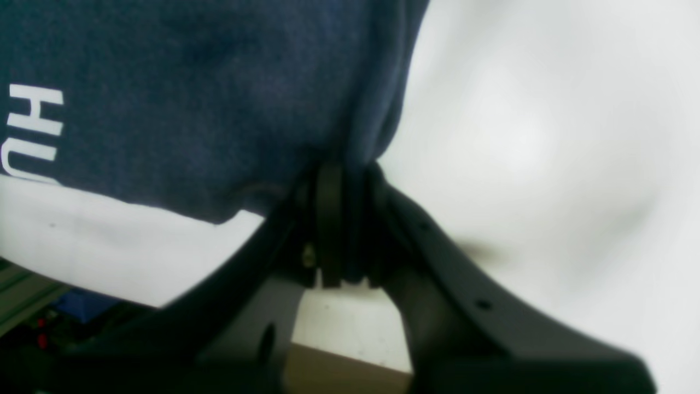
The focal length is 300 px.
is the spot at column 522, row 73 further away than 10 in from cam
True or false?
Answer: false
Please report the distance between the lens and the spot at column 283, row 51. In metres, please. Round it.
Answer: 0.12 m
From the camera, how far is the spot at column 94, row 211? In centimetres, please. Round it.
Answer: 17 cm
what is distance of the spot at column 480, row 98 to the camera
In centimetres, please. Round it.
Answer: 12 cm
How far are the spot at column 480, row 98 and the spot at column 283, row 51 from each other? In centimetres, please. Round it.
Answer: 8 cm
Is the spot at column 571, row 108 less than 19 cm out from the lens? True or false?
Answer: true
